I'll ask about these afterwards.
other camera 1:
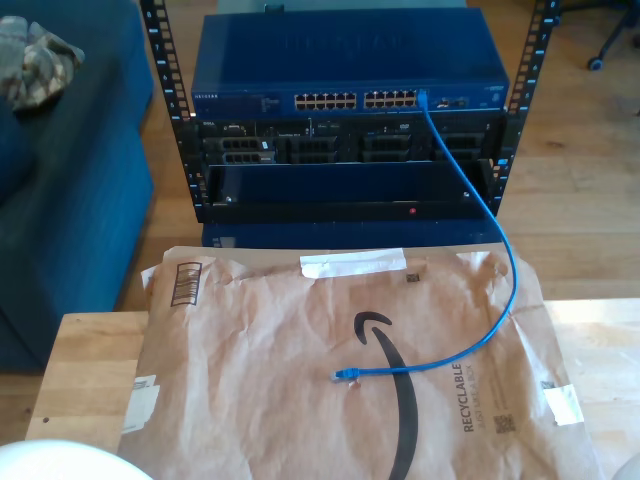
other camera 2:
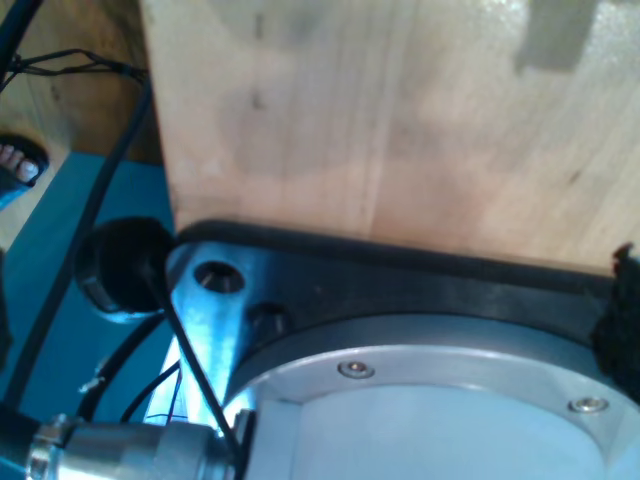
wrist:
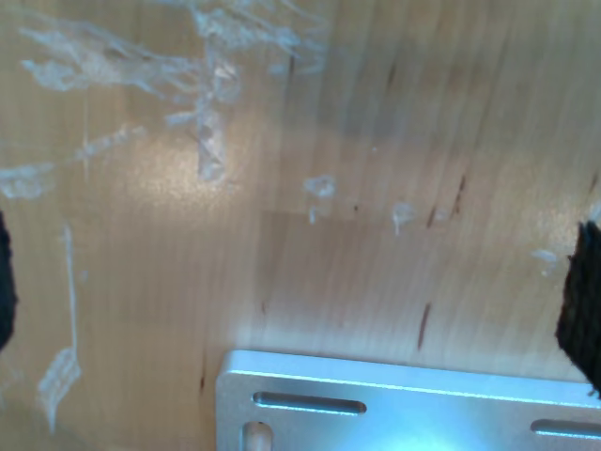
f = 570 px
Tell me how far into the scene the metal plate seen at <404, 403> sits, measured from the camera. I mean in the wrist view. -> 14.9 cm
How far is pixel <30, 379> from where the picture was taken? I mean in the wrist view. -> 16.9 cm
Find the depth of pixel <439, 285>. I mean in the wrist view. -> 13.8 cm
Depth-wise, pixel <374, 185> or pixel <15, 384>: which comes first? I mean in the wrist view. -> pixel <374, 185>
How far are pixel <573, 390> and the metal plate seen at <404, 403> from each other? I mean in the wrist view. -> 4.4 cm
